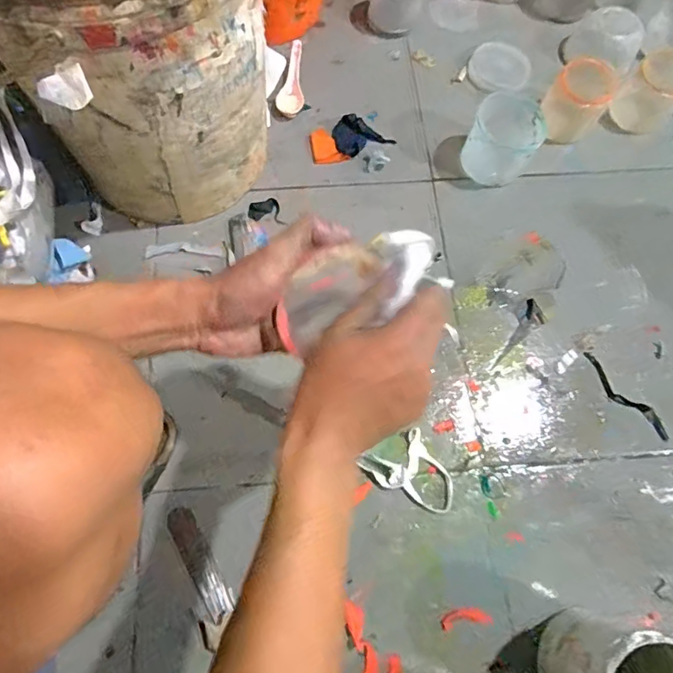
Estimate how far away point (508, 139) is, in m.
0.673
